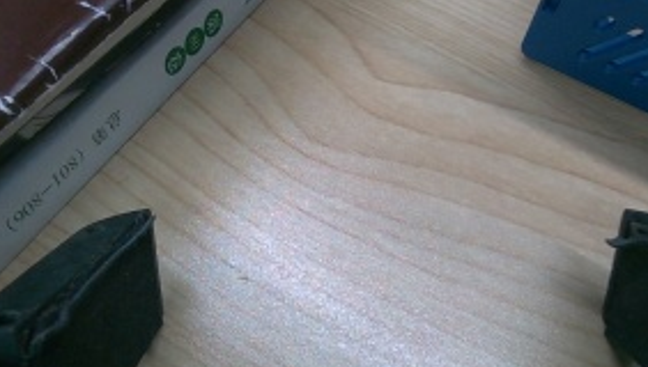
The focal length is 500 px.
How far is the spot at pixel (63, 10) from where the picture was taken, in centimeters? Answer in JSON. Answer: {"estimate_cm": 8.6}
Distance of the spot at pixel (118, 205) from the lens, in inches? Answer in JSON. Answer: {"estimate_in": 4.4}
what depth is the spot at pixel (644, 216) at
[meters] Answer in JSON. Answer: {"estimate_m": 0.079}
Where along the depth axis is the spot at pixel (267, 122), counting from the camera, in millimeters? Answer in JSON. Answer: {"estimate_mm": 121}
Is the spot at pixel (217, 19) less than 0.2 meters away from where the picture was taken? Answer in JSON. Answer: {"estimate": true}
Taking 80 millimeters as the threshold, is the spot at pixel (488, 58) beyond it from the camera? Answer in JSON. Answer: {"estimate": true}
